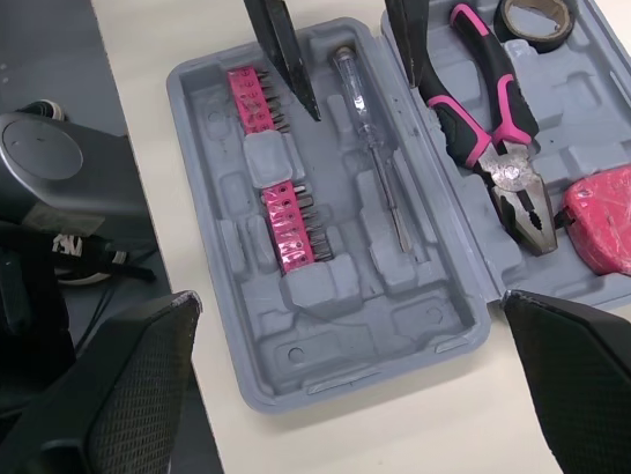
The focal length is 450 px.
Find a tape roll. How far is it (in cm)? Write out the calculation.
Location: (534, 15)
Edges: (499, 7), (571, 29)
Span in the image = sqrt((571 - 499)^2 + (29 - 7)^2) = 75 px
Physical span: about 4.3 cm
Distance = focal length * physical span / span in the image = 450 * 4.3 / 75 = 25.8 cm
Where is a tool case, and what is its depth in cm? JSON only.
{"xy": [319, 331], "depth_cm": 22.3}
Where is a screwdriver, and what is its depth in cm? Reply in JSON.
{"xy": [344, 58], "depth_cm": 26.0}
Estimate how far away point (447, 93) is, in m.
0.245
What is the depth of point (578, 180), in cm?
23.1
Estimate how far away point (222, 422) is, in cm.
21.7
